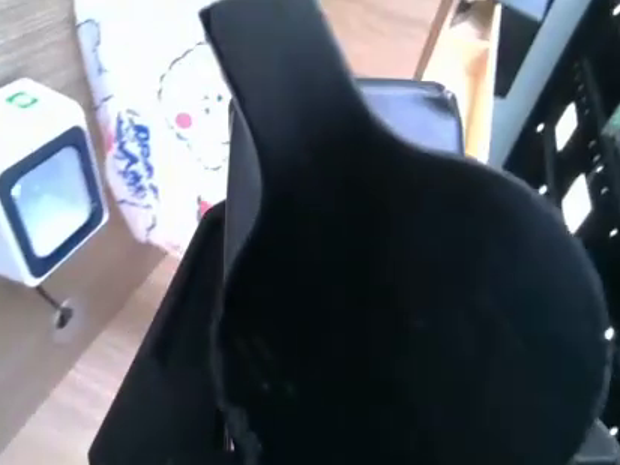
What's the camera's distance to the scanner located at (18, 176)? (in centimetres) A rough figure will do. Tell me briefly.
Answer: The distance between the lens and the scanner located at (18, 176) is 28 centimetres.
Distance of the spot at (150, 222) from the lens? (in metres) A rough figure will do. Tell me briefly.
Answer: From the lens, the spot at (150, 222) is about 0.49 metres away.
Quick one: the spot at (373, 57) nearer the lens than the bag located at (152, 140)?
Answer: no
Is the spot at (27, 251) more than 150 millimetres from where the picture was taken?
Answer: yes
